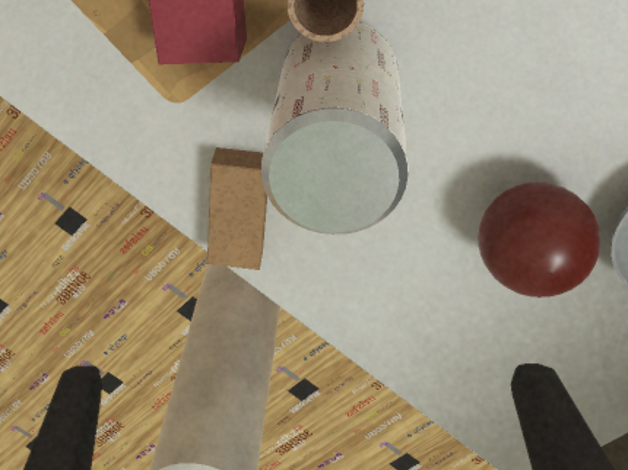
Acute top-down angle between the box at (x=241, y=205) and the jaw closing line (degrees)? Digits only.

87

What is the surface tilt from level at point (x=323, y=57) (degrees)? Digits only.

90

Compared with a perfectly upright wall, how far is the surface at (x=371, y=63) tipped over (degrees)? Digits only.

0

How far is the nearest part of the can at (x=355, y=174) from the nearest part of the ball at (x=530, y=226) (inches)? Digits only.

3

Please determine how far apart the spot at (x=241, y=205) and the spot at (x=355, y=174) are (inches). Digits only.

6

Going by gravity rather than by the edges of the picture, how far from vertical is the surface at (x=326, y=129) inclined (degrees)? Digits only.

89

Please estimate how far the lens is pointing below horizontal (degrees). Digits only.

55

